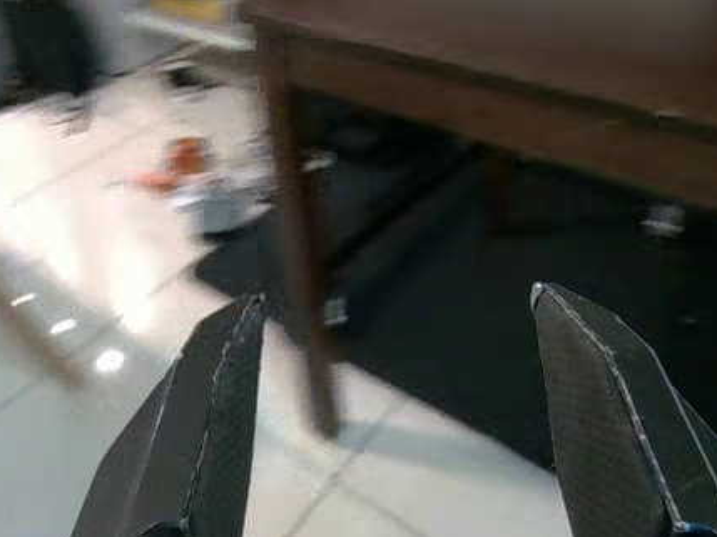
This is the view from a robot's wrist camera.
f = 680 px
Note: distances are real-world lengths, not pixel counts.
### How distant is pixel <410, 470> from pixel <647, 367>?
902mm

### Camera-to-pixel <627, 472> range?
80mm

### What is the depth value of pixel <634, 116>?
424mm

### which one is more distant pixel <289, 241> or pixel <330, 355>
pixel <330, 355>

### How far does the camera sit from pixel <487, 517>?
891mm

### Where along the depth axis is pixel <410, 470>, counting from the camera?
947mm

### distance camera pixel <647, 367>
85mm

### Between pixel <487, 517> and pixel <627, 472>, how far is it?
873mm

